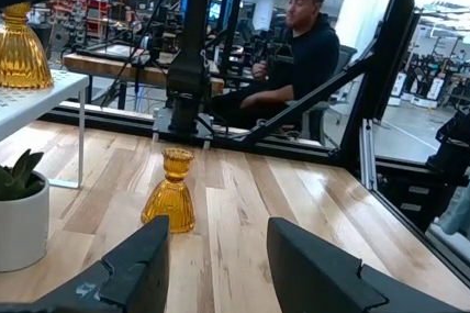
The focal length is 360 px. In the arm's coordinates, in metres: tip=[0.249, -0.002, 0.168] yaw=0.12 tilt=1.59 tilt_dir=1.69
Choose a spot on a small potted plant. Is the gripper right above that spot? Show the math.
Small potted plant: at (4, 212)
Spot straight below the gripper: below the picture
Offset right in the picture ~ -0.160 m
Offset up in the picture ~ 0.187 m
Picture right, in the arm's axes = (cos(yaw), sin(yaw)) = (cos(0.12), sin(0.12)) = (0.993, 0.120)
Picture up, in the arm's axes = (-sin(yaw), cos(yaw)) = (-0.120, 0.993)
Move = offset right * picture right + offset up * picture up = -0.160 * (0.993, 0.120) + 0.187 * (-0.120, 0.993) = (-0.181, 0.166) m
Target = tip + move = (0.249, -0.002) + (-0.181, 0.166) = (0.068, 0.164) m
Distance to move = sqrt((-0.181)**2 + 0.166**2) = 0.246 m
Lined up (within 0.02 m)? 0.246 >= 0.02, so no
